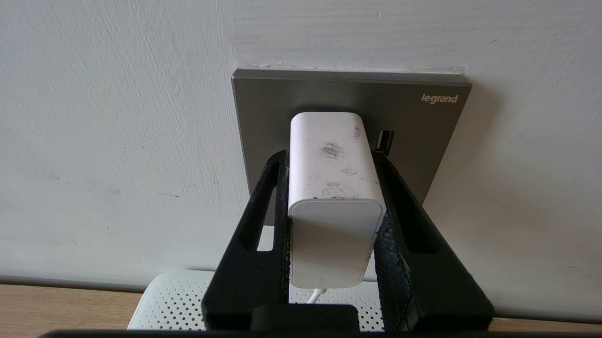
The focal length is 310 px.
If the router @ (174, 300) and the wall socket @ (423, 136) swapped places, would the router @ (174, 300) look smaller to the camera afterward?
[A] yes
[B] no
[B]
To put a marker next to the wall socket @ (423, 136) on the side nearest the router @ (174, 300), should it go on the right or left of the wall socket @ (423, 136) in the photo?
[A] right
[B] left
[B]
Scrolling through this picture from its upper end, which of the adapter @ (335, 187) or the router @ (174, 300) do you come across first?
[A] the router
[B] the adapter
[B]
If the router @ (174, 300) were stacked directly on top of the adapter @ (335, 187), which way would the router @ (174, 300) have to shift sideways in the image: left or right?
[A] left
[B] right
[B]
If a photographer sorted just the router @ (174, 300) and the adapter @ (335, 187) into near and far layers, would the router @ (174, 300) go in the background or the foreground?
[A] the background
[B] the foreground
[A]
